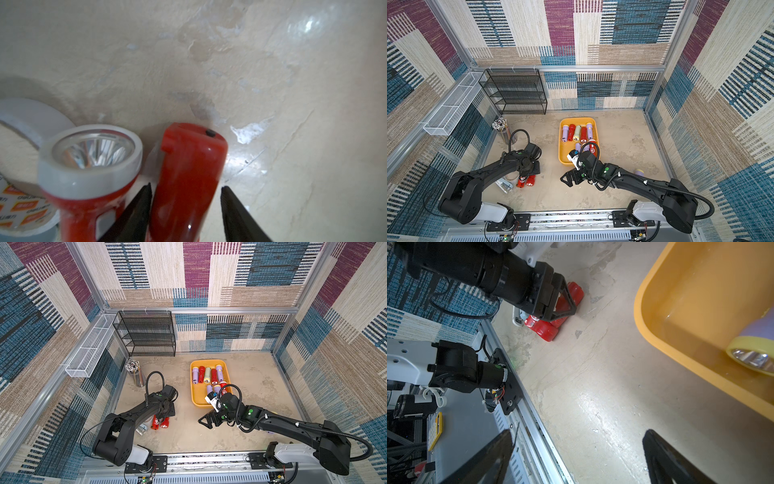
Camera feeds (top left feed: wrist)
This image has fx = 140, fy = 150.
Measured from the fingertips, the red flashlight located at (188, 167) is 0.041 meters away.
